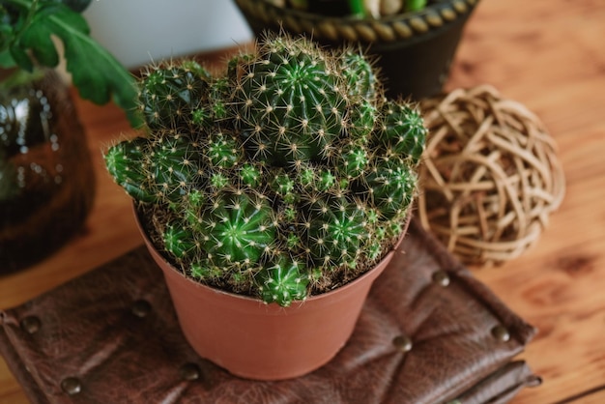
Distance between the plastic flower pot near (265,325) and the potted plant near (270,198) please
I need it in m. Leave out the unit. 0.071
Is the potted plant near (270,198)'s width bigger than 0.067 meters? yes
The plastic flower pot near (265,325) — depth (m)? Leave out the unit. 0.459
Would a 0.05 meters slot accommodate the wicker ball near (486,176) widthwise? no
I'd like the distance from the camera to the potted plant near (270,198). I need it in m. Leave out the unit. 0.423
